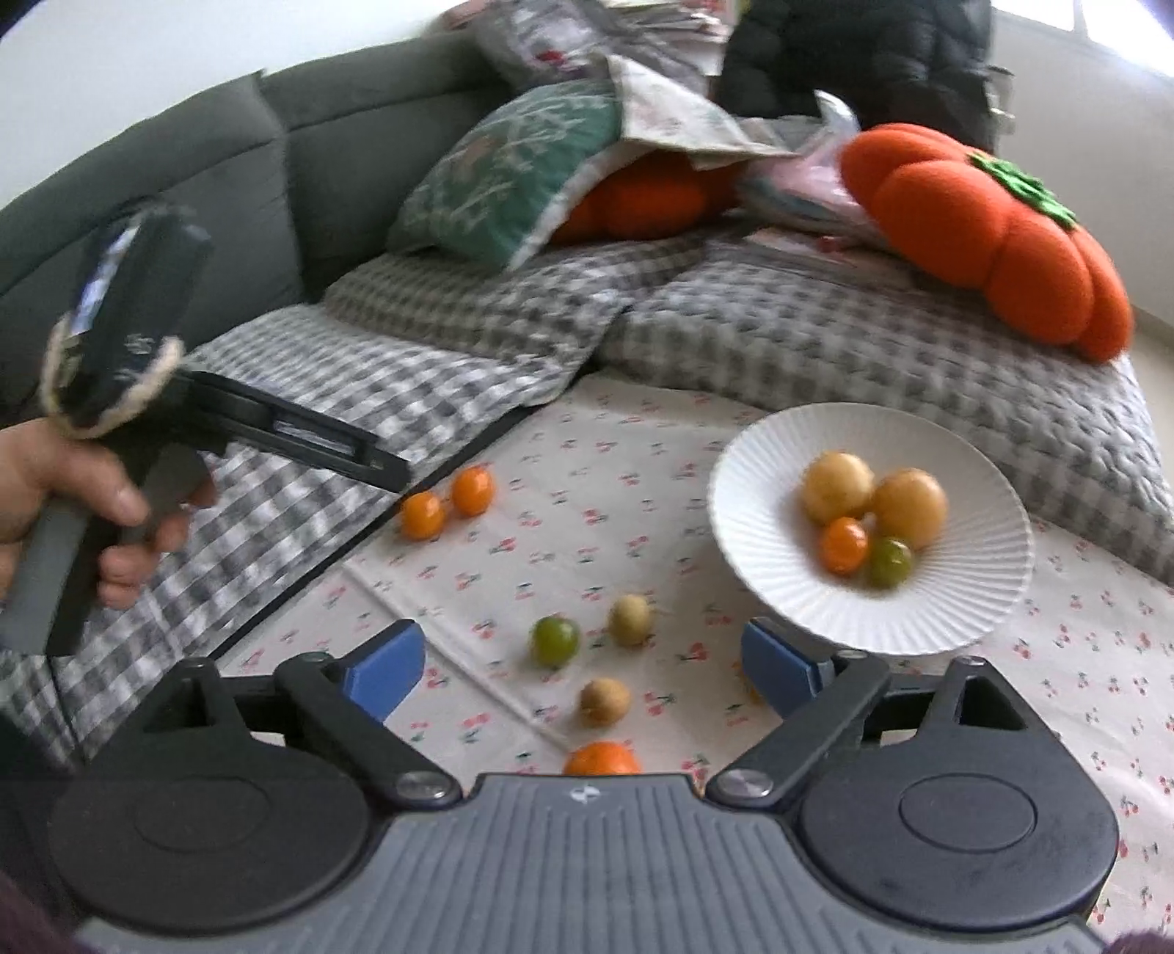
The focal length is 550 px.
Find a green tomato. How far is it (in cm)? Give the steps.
Location: (556, 637)
Edges: (550, 667), (559, 616)
Size in pixels = sqrt((559 - 550)^2 + (667 - 616)^2) = 52 px
Real size ≈ 2.9 cm
Distance = focal length * real size / size in pixels = 550 * 2.9 / 52 = 30.7 cm
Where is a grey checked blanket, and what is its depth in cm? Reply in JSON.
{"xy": [422, 349], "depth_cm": 50.3}
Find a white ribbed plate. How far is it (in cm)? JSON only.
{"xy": [968, 581], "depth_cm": 25.6}
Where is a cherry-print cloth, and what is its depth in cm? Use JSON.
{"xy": [596, 514], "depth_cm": 38.3}
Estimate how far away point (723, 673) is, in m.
0.281
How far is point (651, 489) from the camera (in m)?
0.393
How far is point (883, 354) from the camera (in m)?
0.377
